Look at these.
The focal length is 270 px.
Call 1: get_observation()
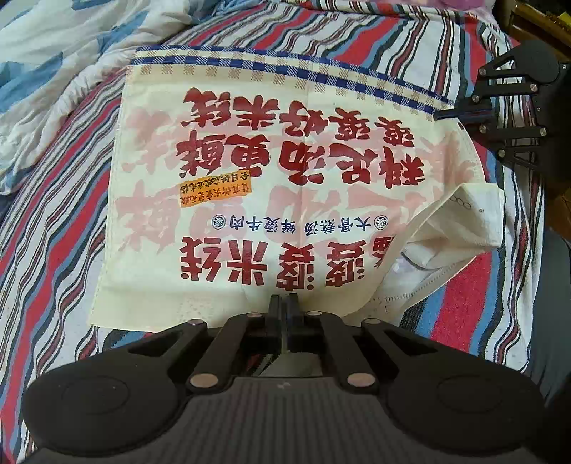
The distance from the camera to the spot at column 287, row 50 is 27.9 centimeters.
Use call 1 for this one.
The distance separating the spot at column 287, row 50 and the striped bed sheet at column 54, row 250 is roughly 35.6 centimeters.
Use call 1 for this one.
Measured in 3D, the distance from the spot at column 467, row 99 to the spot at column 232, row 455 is 27.1 centimeters.
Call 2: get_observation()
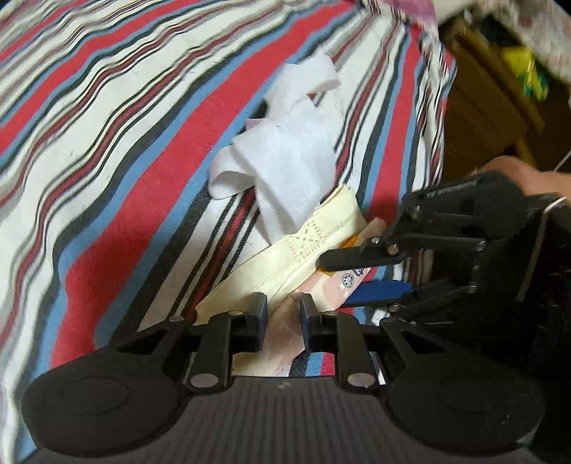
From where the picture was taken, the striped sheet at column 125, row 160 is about 13.8 centimeters away.
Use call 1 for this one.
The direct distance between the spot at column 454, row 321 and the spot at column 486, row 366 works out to 8.3 centimeters.
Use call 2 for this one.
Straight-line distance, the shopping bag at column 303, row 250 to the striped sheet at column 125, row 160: 12.5 centimeters.
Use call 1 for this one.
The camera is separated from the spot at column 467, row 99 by 17.0 centimeters.
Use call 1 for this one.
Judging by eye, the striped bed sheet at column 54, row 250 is 19.7 centimeters from the camera.
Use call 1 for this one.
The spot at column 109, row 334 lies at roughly 15.2 centimeters from the camera.
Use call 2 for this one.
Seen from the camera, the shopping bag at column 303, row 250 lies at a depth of 16.3 centimeters.
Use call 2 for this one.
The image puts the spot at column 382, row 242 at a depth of 16.1 centimeters.
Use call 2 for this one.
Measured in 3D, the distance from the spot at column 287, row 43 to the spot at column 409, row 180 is 18.5 centimeters.
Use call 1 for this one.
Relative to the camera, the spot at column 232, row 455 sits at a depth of 3.4 centimeters.
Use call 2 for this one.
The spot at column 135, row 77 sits 15.3 centimeters from the camera.
